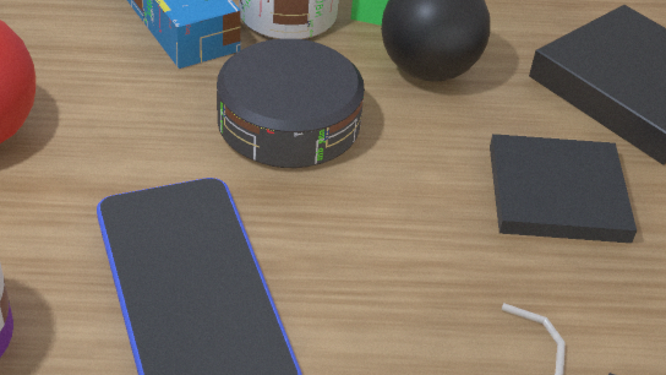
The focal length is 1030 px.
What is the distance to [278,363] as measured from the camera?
47.6 centimetres

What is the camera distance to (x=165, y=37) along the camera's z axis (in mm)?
648

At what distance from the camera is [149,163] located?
0.581 meters

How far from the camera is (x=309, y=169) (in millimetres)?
586

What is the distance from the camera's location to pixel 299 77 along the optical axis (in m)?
0.590

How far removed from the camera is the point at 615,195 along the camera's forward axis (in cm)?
57.4

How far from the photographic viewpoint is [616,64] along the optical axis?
64.3 centimetres

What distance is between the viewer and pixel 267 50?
607 millimetres

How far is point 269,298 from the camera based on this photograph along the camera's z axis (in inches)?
19.84
